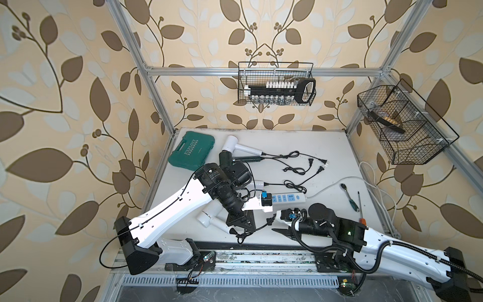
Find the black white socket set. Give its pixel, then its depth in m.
(301, 90), 0.848 m
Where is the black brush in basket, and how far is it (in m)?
(395, 126), 0.761 m
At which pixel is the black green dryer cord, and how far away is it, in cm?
(297, 170), 103.2 cm
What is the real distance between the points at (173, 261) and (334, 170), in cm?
87.9
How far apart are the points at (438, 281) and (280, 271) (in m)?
0.472
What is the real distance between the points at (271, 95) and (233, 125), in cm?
42.7
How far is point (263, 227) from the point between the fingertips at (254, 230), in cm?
3.0
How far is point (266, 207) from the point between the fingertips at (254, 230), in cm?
11.1
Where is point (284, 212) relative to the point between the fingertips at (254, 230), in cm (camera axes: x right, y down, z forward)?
9.4, -6.3, -0.9
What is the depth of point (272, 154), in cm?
109.2
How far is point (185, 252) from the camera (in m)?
0.606
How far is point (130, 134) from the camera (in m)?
0.851
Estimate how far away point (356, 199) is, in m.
0.923
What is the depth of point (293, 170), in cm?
102.9
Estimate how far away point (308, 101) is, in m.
0.905
